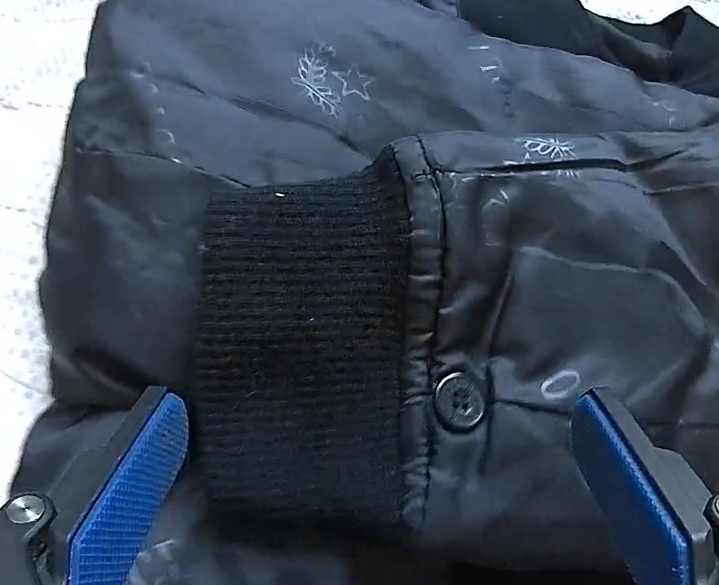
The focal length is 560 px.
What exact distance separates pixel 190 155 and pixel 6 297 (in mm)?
117

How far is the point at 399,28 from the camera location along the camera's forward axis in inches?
7.68

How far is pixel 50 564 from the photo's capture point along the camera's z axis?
0.065 metres

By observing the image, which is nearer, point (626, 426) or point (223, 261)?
point (626, 426)

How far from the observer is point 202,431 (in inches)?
5.36

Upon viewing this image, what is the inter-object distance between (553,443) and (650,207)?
0.232 ft

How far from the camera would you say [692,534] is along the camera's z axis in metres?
0.066

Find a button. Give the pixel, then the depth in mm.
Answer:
(459,401), 136 mm

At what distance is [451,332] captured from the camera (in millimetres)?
137

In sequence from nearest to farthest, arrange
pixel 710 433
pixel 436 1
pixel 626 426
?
1. pixel 626 426
2. pixel 710 433
3. pixel 436 1

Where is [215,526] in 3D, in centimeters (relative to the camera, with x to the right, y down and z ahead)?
(-3.8, 6.2, 13.4)

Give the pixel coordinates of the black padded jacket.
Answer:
[575,265]

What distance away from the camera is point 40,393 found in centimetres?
18.3

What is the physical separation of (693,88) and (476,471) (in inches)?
9.76

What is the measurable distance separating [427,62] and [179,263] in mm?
114

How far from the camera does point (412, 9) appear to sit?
20.7 centimetres

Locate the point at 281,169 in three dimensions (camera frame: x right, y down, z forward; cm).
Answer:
(-2.3, -3.6, 16.0)

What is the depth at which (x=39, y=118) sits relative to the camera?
0.835 feet

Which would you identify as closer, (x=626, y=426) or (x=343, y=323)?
(x=626, y=426)
